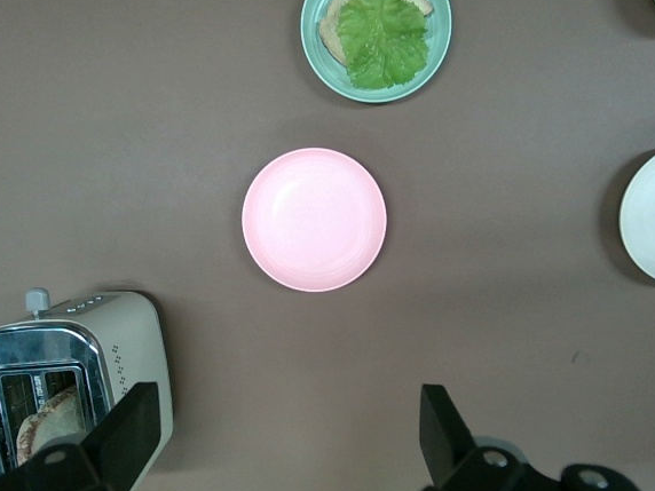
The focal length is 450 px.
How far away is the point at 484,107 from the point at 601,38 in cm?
17.8

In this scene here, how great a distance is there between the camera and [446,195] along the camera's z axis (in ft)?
2.065

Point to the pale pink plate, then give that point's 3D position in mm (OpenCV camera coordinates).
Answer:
(314, 219), at (-19, -38, 635)

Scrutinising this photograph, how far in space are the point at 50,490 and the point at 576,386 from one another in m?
0.721

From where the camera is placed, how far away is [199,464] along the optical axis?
2.228ft

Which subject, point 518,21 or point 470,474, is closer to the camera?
point 470,474

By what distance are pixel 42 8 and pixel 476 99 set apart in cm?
61.8

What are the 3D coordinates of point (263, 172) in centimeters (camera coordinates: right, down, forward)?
(-8.8, -10.2, 61.3)

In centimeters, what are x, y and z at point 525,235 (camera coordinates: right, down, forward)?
(28.0, -1.5, 63.3)

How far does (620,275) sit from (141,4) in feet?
2.540

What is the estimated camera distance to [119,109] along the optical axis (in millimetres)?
621

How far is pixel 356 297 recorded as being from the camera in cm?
64.7

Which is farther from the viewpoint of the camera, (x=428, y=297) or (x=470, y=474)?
(x=428, y=297)

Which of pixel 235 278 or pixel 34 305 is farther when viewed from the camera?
pixel 235 278

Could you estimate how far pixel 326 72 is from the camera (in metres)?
0.603

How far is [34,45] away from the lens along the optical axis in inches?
24.08

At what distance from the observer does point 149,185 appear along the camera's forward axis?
2.076 ft

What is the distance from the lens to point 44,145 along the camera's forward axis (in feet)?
2.059
